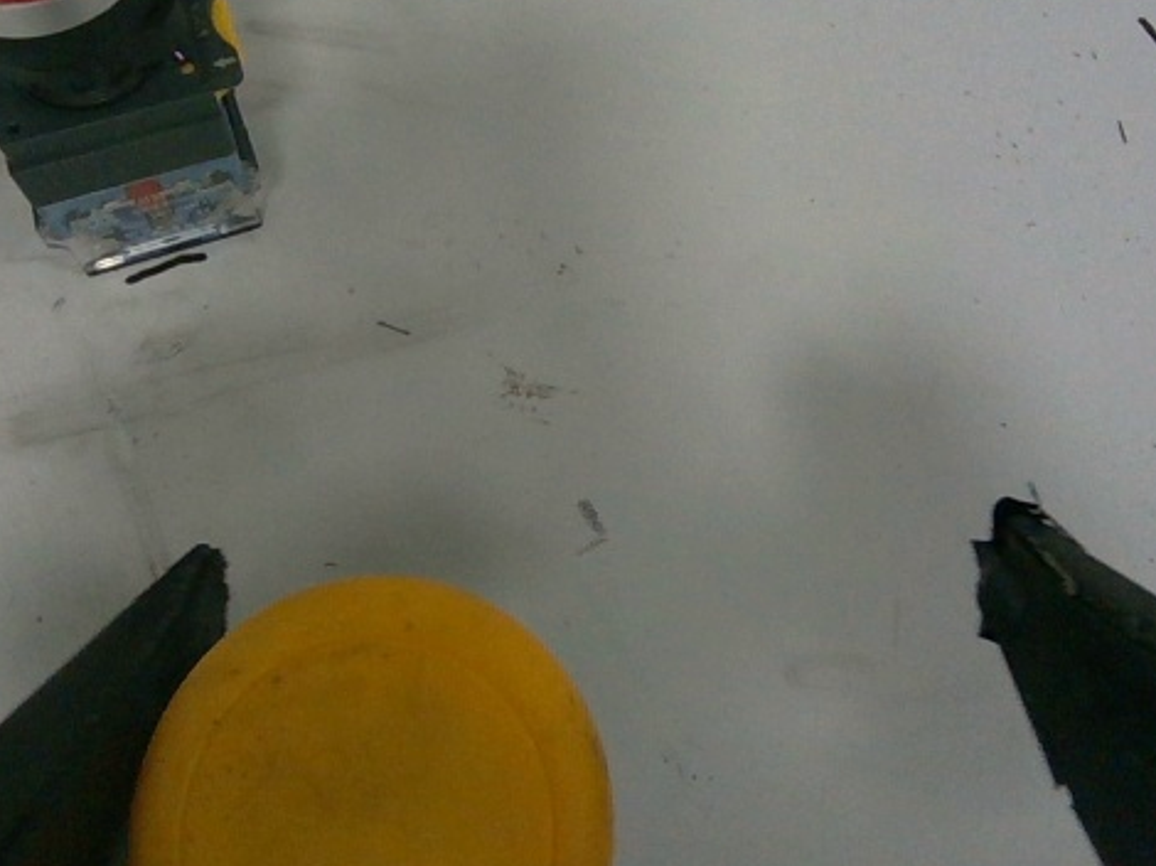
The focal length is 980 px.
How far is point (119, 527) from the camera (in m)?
0.156
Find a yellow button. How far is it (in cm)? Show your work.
Pixel: (377, 746)
Endpoints: (153, 742), (596, 742)
Apparent size = 596 − 153 = 443 px
Physical size ≈ 3.5 cm
Distance = focal length × physical size / apparent size = 980 × 3.5 / 443 = 7.7 cm
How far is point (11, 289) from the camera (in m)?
0.171
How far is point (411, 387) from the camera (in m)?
0.167
